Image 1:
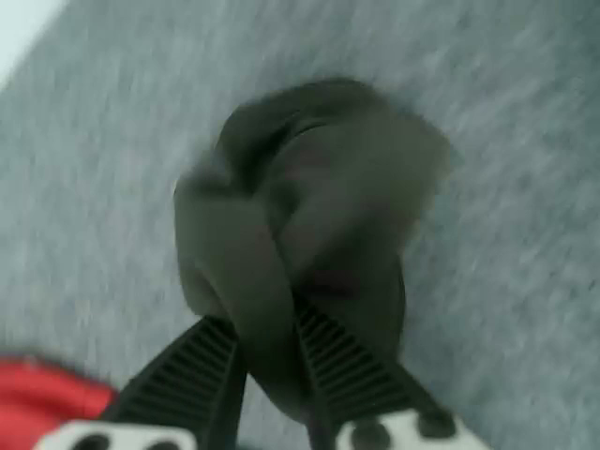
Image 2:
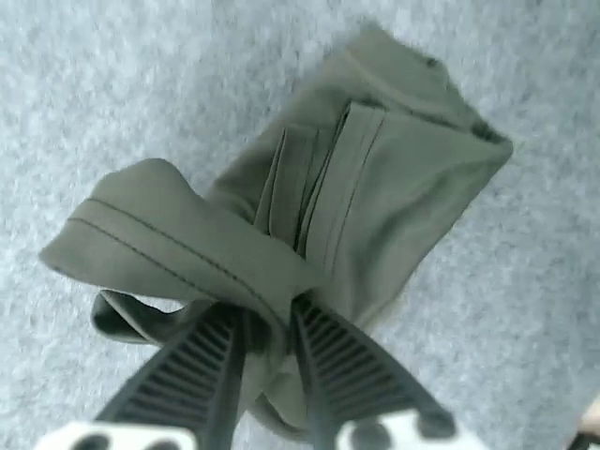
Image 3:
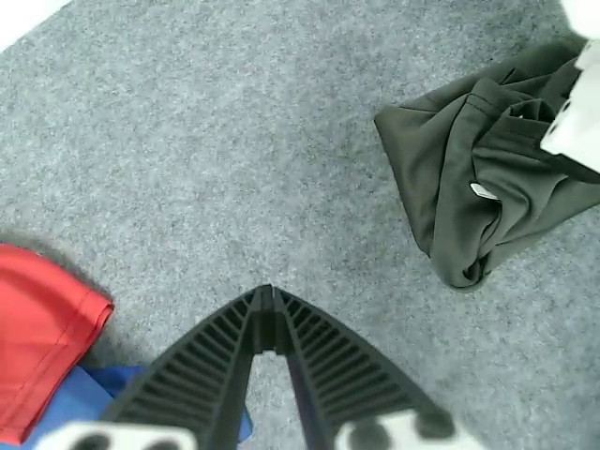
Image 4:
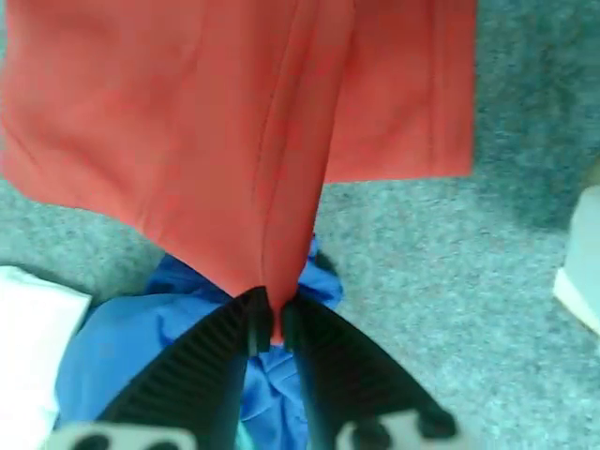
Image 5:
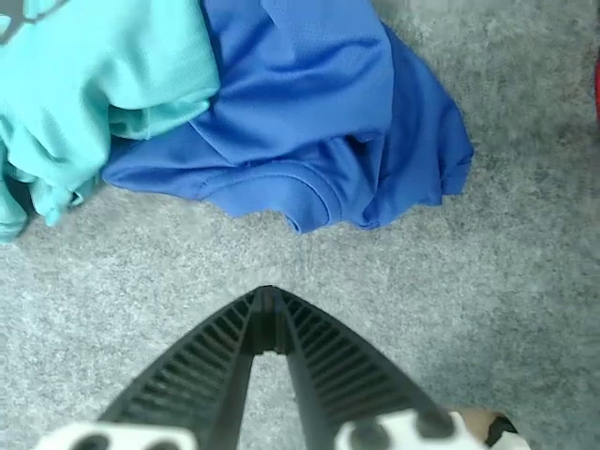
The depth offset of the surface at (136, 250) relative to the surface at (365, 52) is 82 mm.
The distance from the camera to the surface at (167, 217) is 254 mm.
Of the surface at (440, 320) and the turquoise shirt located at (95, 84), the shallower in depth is the turquoise shirt located at (95, 84).
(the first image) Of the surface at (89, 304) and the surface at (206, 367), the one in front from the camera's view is the surface at (206, 367).
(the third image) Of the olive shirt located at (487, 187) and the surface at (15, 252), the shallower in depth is the olive shirt located at (487, 187).
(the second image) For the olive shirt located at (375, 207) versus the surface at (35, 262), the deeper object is the surface at (35, 262).
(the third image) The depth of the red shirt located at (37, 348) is 280 mm.
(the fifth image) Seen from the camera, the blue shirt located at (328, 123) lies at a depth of 189 mm.
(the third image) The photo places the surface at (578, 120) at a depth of 142 mm.
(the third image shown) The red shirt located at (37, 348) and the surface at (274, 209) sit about 184 mm from each other.
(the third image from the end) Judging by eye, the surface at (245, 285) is 312 mm from the camera.
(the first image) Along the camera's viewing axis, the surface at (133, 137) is 322 mm out.
